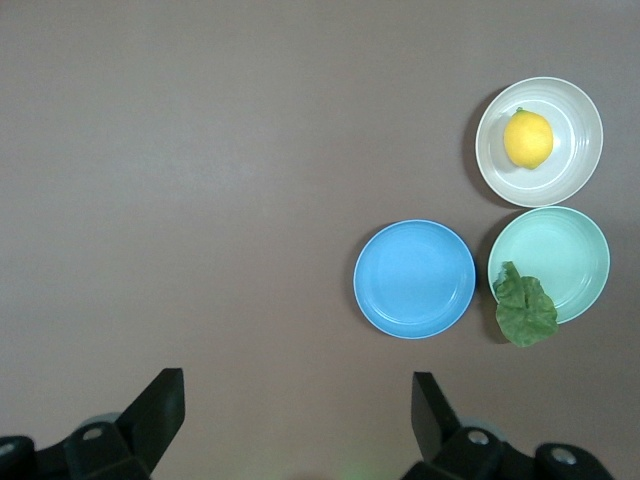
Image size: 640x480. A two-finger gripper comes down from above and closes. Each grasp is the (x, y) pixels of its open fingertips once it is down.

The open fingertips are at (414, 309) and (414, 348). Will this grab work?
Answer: Yes

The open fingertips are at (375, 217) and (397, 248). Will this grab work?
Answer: Yes

